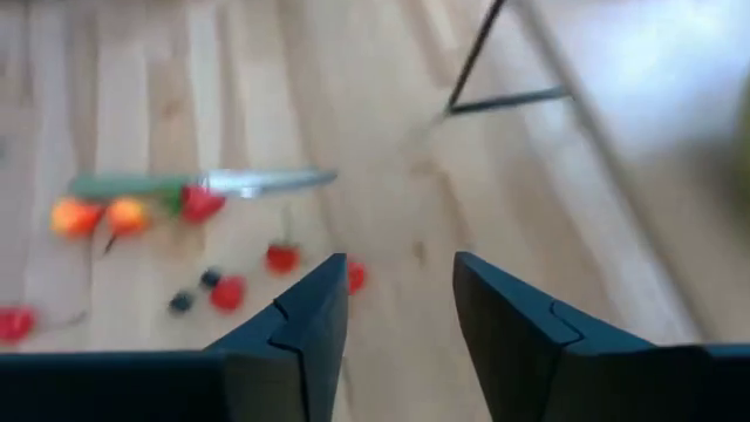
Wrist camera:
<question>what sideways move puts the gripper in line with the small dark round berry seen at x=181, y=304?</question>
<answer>left: 154 millimetres</answer>
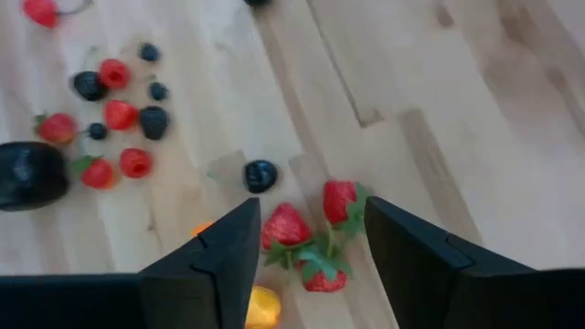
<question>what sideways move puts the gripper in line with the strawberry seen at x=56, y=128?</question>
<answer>left: 208 millimetres</answer>
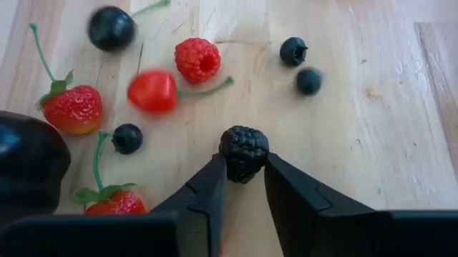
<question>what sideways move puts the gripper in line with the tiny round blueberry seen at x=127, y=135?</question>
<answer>left: 60 millimetres</answer>
